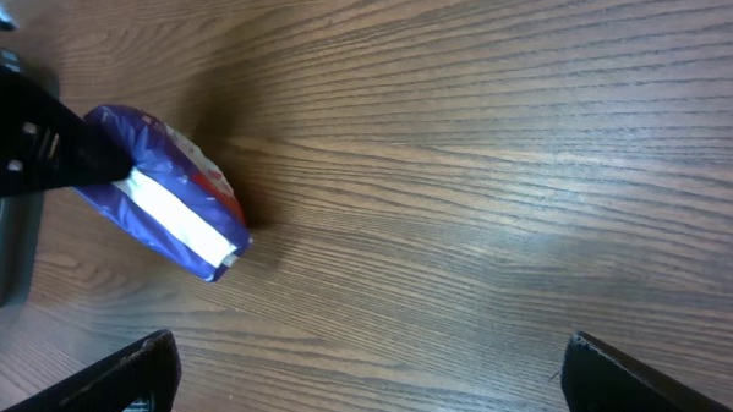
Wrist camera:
Please give distance of point (647,152) from point (530,43). (in millimeters) Tell me briefly.
Answer:
Just about 101 millimetres.
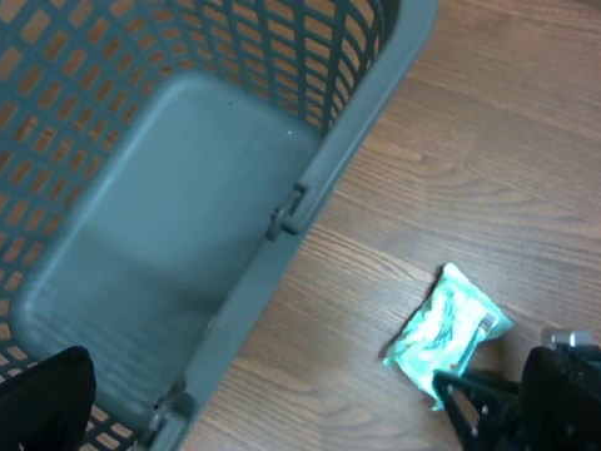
Please give distance of point (178,406) from point (115,386). (in millimeters) Tell me briefly.
Answer:
Just about 305 millimetres.
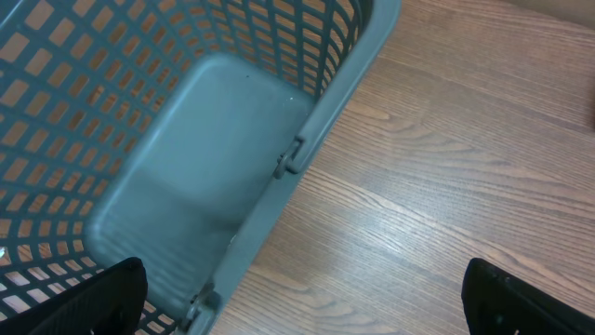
Please give distance of point (0,154) from point (521,53). (in millimeters) Tell me briefly.
Answer:
Just about 687 millimetres.
